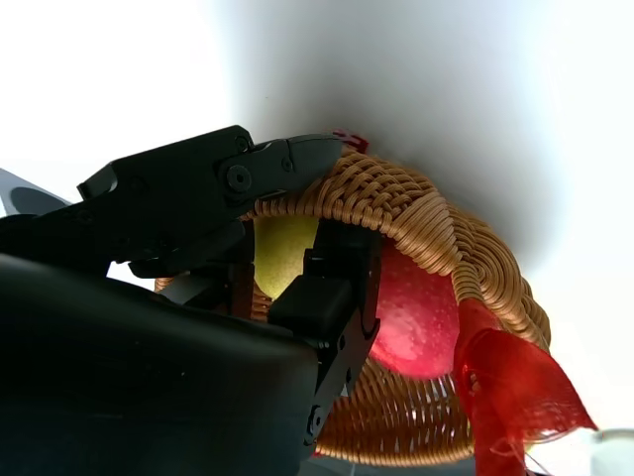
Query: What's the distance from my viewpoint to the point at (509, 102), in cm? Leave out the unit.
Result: 17.5
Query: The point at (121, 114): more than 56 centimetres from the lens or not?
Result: no
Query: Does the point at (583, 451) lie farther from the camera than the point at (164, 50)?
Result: yes
